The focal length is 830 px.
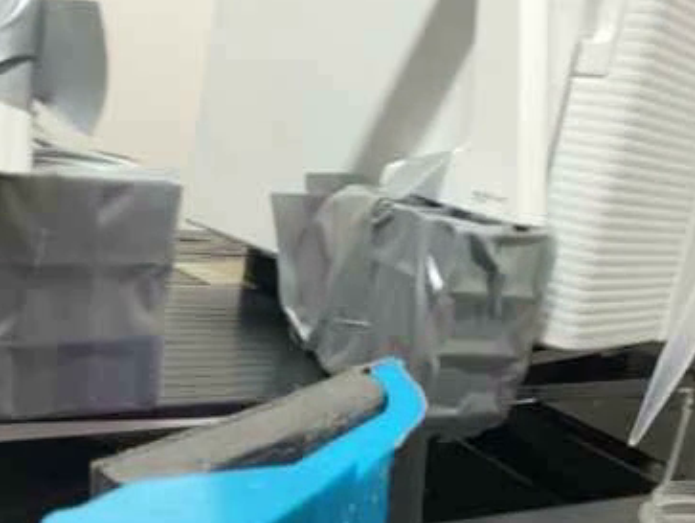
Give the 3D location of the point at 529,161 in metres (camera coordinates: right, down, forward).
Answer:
(0.098, -0.054, 0.461)

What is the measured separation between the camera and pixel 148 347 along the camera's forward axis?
395 millimetres

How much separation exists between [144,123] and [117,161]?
80.3 centimetres

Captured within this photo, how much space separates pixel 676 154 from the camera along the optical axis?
21.12 inches

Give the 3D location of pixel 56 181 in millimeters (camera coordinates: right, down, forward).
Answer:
(-125, -35, 354)

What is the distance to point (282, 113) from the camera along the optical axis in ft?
2.14

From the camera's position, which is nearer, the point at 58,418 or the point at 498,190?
the point at 58,418

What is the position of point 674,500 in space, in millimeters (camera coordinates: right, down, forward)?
(148, 109, 389)

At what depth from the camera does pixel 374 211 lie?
487 millimetres

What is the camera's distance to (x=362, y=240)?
1.623ft

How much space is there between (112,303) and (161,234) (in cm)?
3.9

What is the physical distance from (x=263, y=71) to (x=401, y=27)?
147 millimetres

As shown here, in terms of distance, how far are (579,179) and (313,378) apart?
19.6cm

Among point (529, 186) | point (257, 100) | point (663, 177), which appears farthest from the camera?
point (257, 100)

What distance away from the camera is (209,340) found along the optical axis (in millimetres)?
546

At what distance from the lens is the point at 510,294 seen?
0.48 meters

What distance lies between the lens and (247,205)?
681 mm

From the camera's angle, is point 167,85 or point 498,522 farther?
point 167,85

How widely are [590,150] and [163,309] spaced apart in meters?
0.27

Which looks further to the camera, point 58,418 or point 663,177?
point 663,177

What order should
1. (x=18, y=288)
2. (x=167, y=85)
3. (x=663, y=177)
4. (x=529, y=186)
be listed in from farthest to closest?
(x=167, y=85) → (x=663, y=177) → (x=529, y=186) → (x=18, y=288)

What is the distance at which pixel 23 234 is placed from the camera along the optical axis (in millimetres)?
351

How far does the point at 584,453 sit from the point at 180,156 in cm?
70.5
